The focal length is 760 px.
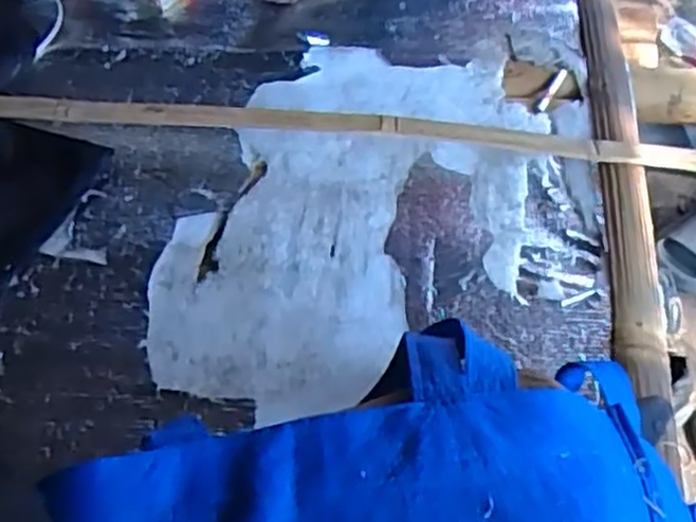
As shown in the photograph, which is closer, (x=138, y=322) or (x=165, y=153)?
(x=138, y=322)

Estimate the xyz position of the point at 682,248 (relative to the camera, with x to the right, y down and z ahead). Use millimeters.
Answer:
(542, -20, 1179)

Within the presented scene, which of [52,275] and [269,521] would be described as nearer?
[269,521]

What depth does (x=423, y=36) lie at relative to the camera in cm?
82.1

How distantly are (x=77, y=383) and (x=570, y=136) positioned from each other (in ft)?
1.575

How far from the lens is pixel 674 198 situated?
1300 mm

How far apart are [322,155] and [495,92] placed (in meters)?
0.192

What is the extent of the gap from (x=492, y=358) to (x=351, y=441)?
9.1 cm

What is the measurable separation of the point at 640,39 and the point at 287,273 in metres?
0.479

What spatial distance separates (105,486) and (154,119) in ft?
1.443

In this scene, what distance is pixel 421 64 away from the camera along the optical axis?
783 mm

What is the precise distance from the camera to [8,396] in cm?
62.7

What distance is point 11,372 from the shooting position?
640mm

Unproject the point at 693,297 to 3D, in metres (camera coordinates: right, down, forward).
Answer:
(0.573, 0.060, 1.214)

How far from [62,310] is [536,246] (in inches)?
15.87

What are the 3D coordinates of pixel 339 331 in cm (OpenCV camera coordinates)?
(-0.5, 5.5, 62.6)

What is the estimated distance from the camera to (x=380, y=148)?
722mm

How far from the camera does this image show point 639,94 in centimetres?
75.5

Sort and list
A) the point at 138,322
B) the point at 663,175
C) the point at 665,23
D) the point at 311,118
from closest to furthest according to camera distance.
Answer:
the point at 138,322 → the point at 311,118 → the point at 663,175 → the point at 665,23

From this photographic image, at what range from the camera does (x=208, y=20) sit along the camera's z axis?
87.0cm

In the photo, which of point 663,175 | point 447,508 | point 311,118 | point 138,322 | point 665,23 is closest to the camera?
point 447,508

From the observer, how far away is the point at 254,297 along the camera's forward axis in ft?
2.153
